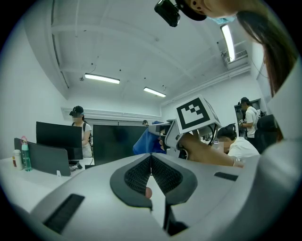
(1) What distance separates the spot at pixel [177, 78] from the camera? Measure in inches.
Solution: Estimated at 110.5 in.
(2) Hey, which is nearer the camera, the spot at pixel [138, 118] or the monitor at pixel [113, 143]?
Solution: Going with the monitor at pixel [113, 143].
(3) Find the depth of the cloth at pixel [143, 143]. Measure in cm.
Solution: Close to 22.5 cm.
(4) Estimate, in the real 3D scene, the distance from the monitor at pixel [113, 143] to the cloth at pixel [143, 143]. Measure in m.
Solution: Looks like 0.368 m.
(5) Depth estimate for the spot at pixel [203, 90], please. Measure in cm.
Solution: About 255.9 cm.
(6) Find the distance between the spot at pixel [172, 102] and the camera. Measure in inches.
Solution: It's roughly 154.3 in from the lens.
